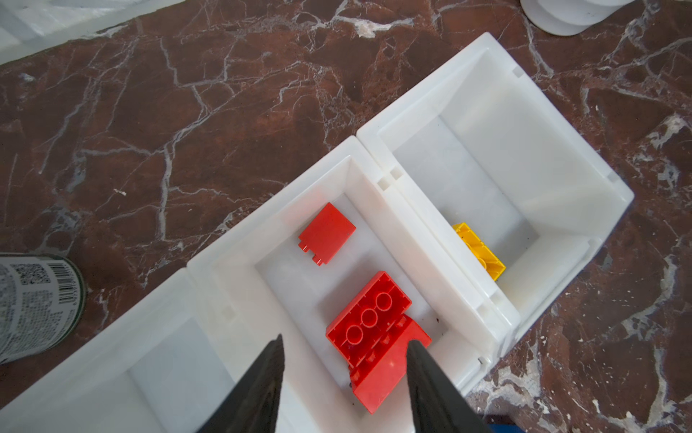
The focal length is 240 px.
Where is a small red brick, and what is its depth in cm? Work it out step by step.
Pixel: (326, 234)
Opposite edges: (311, 251), (343, 215)
Span in pixels = √((343 − 311)² + (251 − 215)²) = 48 px
Actual span ≈ 3.8 cm
Distance = focal length × actual span ÷ span in pixels = 240 × 3.8 ÷ 48 = 19.0 cm
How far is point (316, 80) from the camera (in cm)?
24.5
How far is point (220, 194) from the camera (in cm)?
22.1
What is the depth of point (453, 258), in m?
0.143
